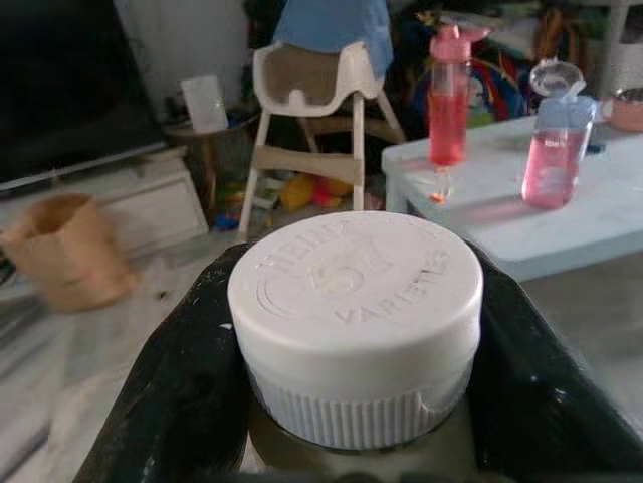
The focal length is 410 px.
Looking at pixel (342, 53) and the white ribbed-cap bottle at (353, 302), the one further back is pixel (342, 53).
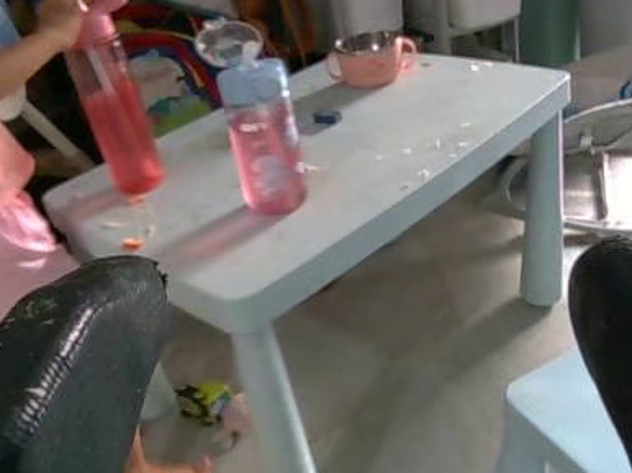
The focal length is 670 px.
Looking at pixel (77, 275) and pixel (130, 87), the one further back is pixel (130, 87).
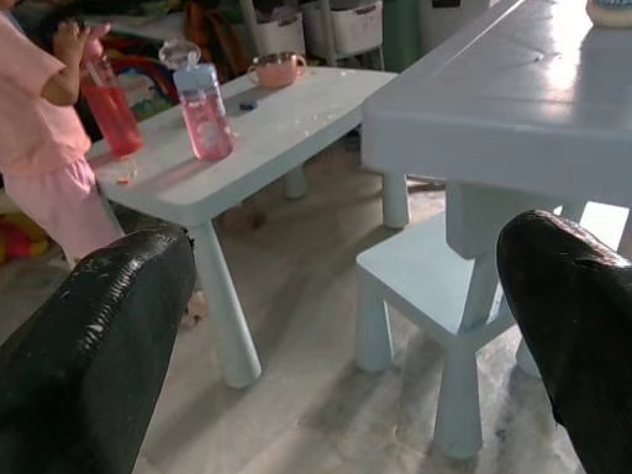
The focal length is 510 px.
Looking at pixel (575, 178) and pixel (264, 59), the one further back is pixel (264, 59).
